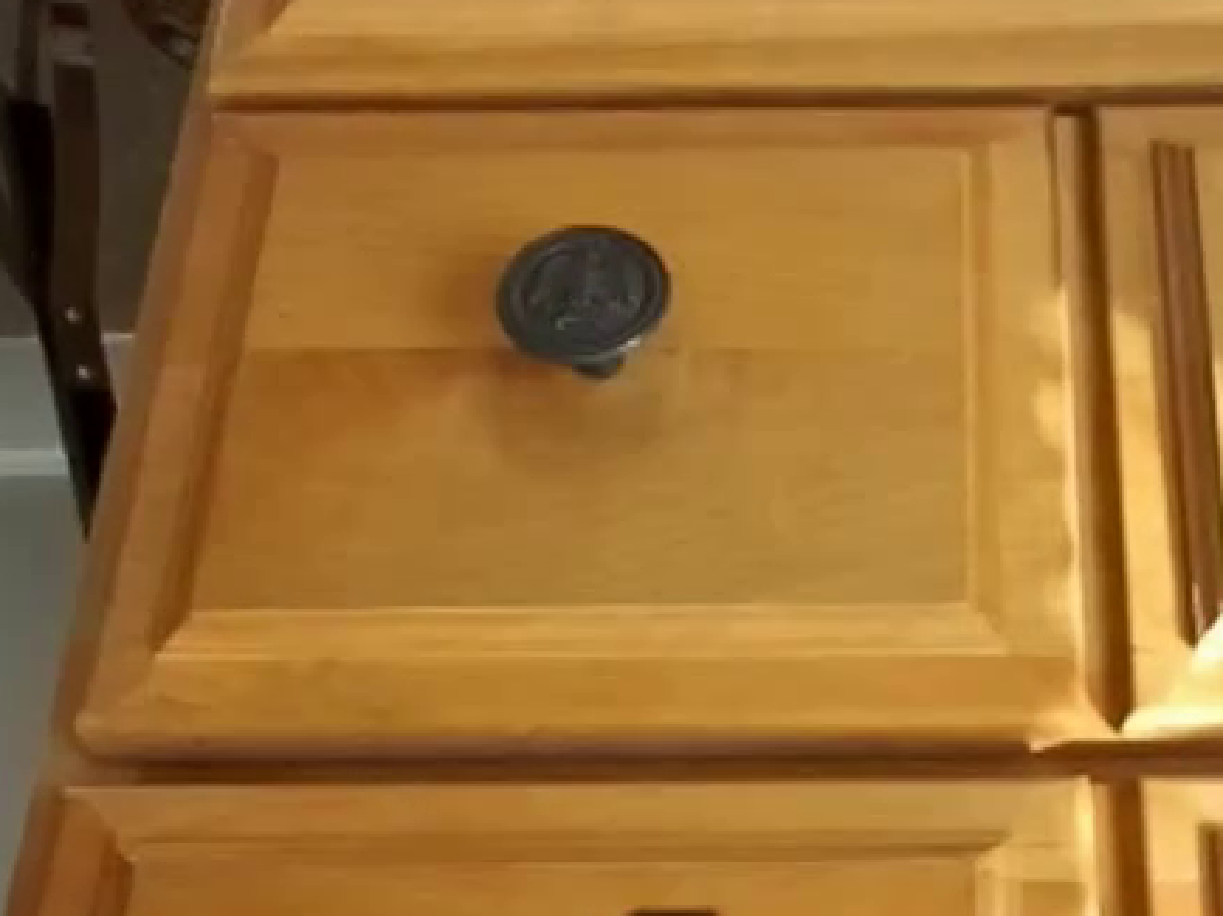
In real life, the bigger of the round dark knob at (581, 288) and the inner top-row drawer at (719, 429) is the inner top-row drawer.
the on-screen vertical direction for getting the round dark knob to the inner top-row drawer at (719, 429) is down
